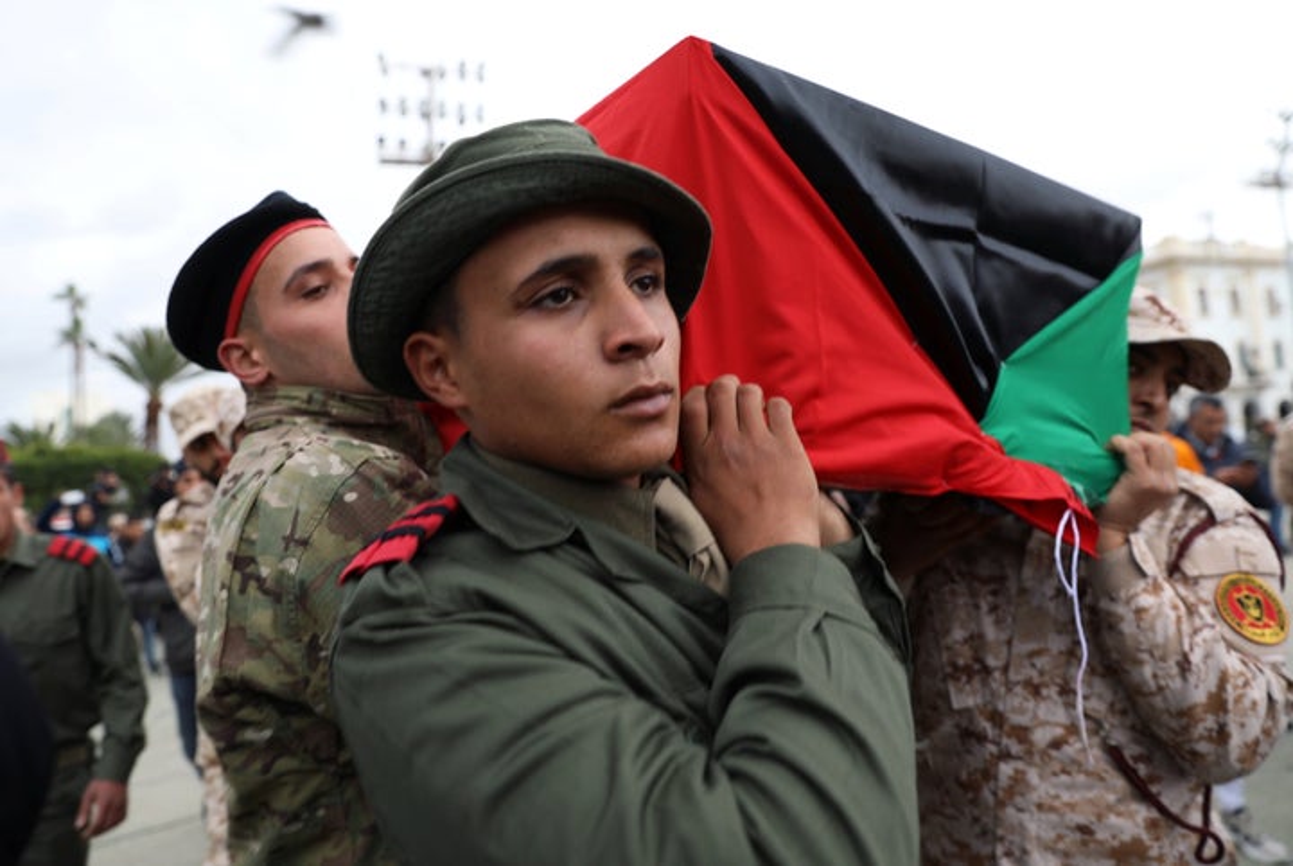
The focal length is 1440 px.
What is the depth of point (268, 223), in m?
1.903
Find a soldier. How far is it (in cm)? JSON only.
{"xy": [1099, 656], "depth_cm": 186.3}
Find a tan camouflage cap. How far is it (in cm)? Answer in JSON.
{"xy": [1177, 331], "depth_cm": 208.6}
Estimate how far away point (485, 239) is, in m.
1.369
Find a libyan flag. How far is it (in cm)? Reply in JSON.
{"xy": [891, 286], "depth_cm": 167.8}
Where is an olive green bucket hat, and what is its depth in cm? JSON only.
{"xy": [485, 211], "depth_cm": 134.0}
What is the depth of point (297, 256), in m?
1.877
